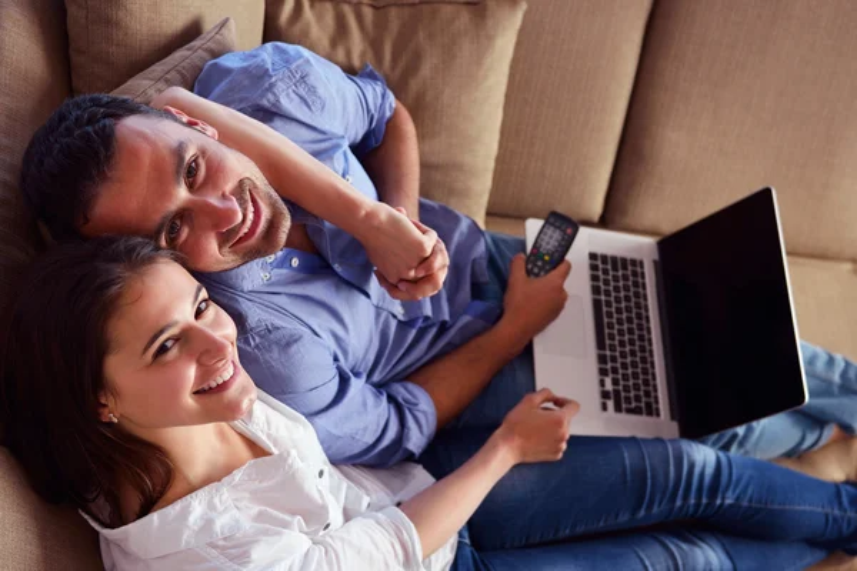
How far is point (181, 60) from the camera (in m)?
1.18
